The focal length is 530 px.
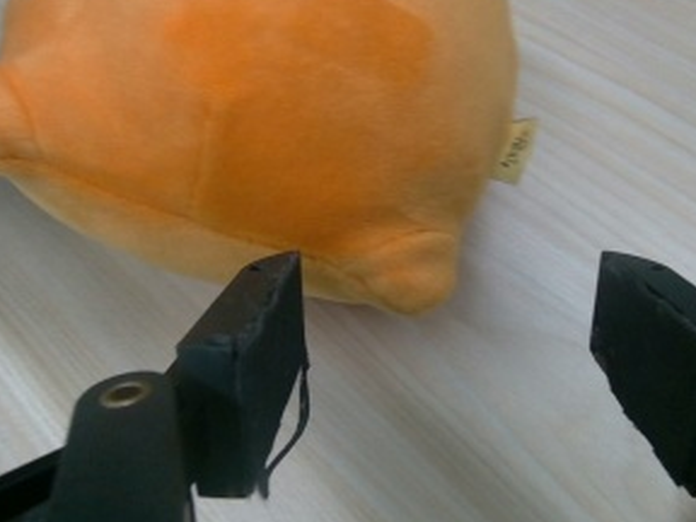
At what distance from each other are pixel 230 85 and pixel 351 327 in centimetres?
8.6

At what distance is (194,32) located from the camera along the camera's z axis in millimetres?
114

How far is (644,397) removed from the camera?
0.257 ft

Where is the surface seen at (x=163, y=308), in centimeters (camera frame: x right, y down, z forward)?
(-6.1, 1.6, 18.4)

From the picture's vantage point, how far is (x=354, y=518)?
14.9 centimetres

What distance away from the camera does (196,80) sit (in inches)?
4.51

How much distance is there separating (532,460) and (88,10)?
160 mm

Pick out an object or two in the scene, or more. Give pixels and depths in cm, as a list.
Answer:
- round orange plush toy (257,119): 11.5 cm
- small fabric label (515,148): 18.9 cm

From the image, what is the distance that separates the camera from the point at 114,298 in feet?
0.62

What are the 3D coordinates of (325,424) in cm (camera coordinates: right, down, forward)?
(-0.6, 4.9, 16.0)

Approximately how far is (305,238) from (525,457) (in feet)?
0.31

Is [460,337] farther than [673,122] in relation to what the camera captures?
No

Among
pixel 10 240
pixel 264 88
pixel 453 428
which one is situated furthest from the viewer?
pixel 10 240

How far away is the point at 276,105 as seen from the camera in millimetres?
115

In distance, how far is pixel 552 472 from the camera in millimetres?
146

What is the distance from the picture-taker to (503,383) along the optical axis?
158 mm

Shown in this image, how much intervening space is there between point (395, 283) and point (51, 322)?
125mm

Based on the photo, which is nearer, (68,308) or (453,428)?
(453,428)
